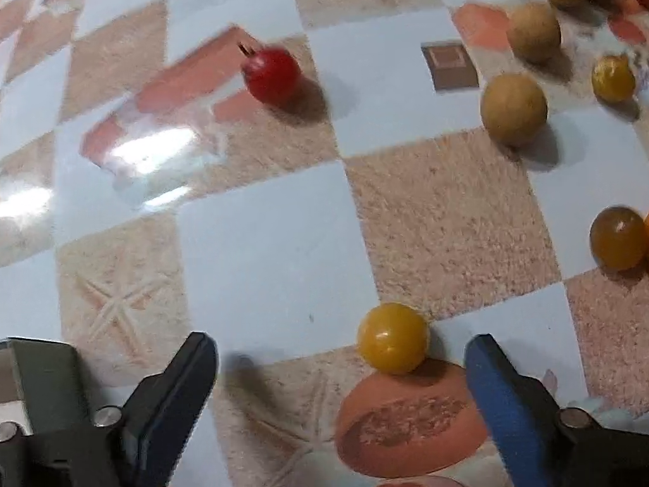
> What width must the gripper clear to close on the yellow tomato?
I'd estimate 2.1cm.
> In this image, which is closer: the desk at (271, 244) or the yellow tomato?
The yellow tomato is closer.
